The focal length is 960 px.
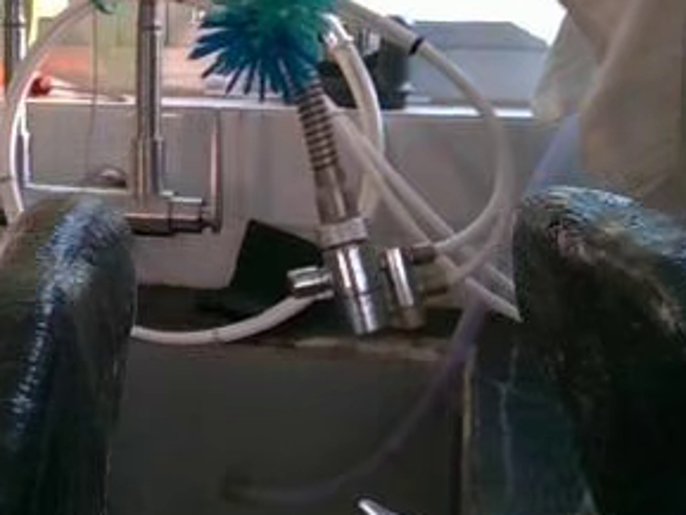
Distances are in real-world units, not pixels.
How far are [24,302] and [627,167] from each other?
1.367 feet

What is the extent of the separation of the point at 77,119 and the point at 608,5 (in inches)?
14.20

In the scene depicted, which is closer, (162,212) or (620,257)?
(620,257)

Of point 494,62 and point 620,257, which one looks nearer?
point 620,257

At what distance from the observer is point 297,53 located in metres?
0.425

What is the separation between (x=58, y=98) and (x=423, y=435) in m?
0.332

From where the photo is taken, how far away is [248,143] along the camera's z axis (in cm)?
62.4

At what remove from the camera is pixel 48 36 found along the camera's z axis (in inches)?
23.35

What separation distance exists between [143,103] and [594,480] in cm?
53.4

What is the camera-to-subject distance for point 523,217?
0.339ft

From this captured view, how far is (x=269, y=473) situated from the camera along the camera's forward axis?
613 millimetres

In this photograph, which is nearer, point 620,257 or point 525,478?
point 620,257

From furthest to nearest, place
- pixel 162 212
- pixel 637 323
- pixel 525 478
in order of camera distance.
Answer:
pixel 162 212 > pixel 525 478 > pixel 637 323

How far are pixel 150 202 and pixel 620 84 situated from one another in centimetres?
29.5

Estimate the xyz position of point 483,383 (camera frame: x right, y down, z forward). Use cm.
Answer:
(7.2, 6.5, 52.6)

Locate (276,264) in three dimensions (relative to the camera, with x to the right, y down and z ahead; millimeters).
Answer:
(-46, 4, 633)

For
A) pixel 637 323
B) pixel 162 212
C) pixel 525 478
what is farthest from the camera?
pixel 162 212

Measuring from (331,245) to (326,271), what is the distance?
1.3 cm

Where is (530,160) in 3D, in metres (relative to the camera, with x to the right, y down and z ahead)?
(0.113, -0.061, 0.597)

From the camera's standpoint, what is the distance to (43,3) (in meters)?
0.651

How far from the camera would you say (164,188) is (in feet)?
2.004

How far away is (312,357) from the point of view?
59.1cm

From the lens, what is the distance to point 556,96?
0.576 m
